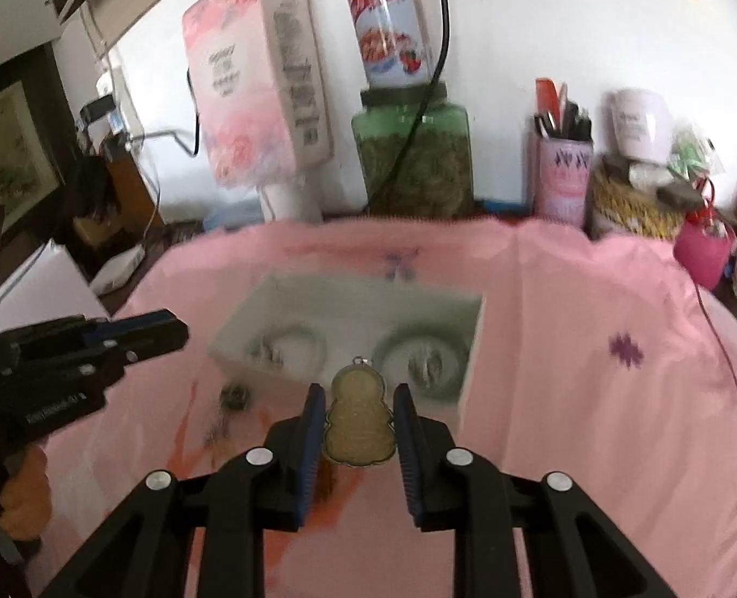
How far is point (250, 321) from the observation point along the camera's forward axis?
0.27 m

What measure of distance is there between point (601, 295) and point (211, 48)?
47.0 centimetres

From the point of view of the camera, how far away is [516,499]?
6.3 cm

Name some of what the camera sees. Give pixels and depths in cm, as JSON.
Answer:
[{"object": "white box", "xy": [472, 358], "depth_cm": 18.0}]

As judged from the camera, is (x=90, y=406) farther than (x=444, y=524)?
Yes

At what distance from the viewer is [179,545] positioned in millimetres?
49

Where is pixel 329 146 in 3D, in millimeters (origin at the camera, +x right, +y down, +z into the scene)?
(-47, -192, 383)

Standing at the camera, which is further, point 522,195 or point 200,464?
point 522,195

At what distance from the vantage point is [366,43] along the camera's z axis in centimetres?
22.9

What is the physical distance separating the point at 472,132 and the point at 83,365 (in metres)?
0.40

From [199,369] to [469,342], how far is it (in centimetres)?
23.7

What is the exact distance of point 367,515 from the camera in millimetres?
162

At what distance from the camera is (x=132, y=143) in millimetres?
486

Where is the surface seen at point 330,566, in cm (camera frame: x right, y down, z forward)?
(-2.0, 14.8, 13.9)

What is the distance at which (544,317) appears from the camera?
24.6 centimetres

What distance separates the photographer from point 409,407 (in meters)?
0.10

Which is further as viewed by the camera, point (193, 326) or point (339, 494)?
point (193, 326)

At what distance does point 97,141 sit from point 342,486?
3.02 metres
